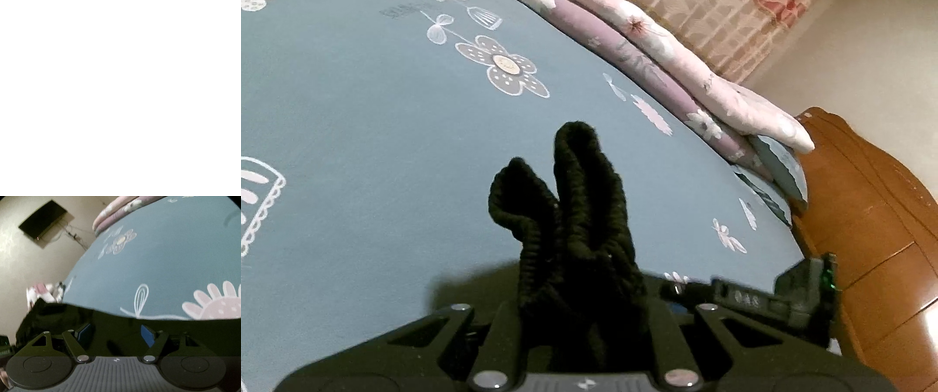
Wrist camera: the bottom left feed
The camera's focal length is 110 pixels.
**Question:** How far away does point (194, 273) sit from the point where this was shot? A rough figure will do.
**Answer:** About 6 inches.

**Question:** How far away does the wall television located at (43, 227) sit from the point where this was shot? A rough figure will do.
**Answer:** About 43 inches.

**Question:** How far away does point (161, 306) sit from the point where this was shot? A rough figure will do.
**Answer:** About 6 inches.

**Question:** How far away does point (102, 251) sit from the point where this was shot? A rough figure will do.
**Answer:** About 22 inches.

**Question:** How far away does point (157, 305) sit from the point where this was shot? A rough figure will do.
**Answer:** About 7 inches.

**Question:** How far away does point (64, 217) sit from the point where this was shot? A rough figure will do.
**Answer:** About 52 inches.

